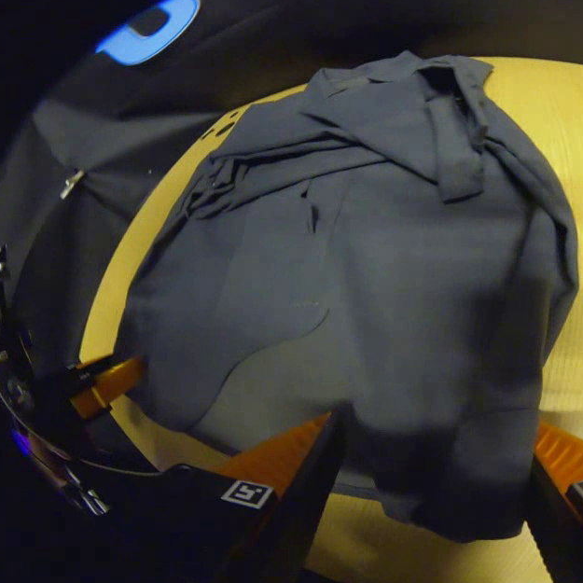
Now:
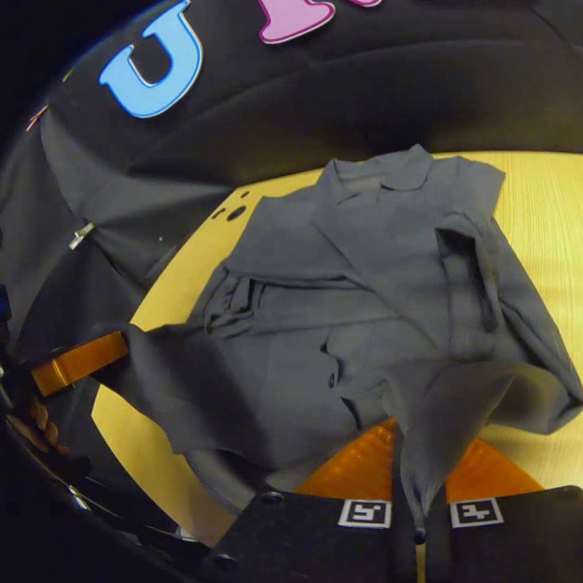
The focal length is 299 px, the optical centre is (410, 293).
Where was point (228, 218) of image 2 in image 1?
[216, 135]
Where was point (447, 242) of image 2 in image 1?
[431, 85]
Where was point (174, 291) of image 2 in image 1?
[161, 203]
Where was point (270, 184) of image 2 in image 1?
[259, 100]
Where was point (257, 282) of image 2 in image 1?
[242, 161]
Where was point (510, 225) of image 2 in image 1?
[502, 105]
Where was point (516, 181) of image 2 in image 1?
[503, 75]
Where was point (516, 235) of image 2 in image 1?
[508, 111]
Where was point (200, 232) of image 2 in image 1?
[187, 155]
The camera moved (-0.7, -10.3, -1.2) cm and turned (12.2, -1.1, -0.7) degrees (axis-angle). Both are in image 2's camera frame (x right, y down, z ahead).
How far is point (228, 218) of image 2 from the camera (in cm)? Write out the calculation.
Same point in image 1: (216, 135)
Lens distortion: too large to triangulate
Depth by eye: about 57.5 cm
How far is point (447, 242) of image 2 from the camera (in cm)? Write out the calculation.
Same point in image 1: (431, 85)
Lens distortion: too large to triangulate
Depth by eye: about 24.2 cm
